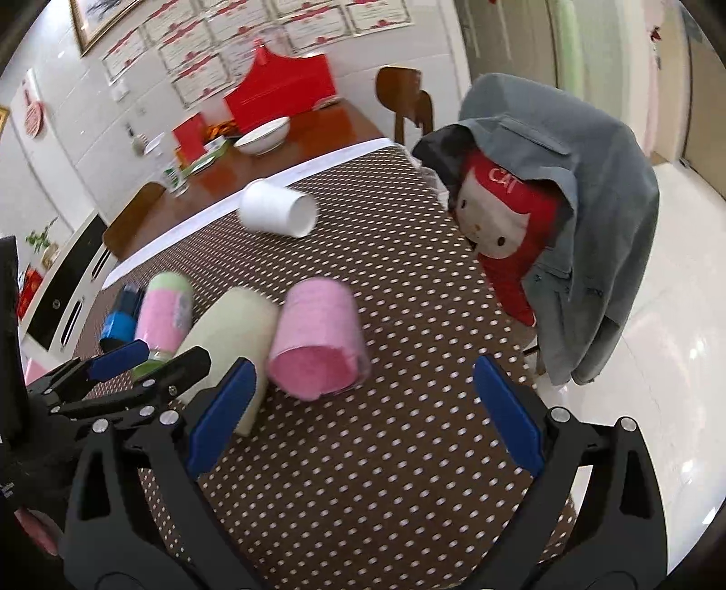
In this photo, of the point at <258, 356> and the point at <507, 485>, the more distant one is the point at <258, 356>.
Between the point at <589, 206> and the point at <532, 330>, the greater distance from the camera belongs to the point at <532, 330>.
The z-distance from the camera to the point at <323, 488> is 15.3 centimeters.
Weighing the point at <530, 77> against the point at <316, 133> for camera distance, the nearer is the point at <316, 133>.
